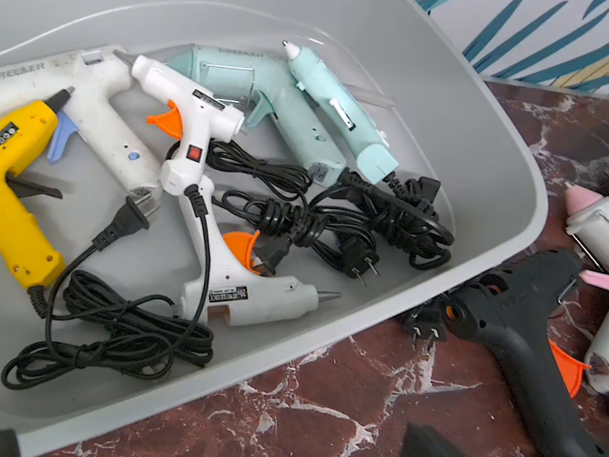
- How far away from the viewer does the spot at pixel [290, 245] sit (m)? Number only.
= 0.349
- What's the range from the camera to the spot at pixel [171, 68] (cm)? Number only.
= 32.8
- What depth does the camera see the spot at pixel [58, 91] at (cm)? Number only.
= 28.9
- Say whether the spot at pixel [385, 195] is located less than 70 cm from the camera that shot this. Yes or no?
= Yes.
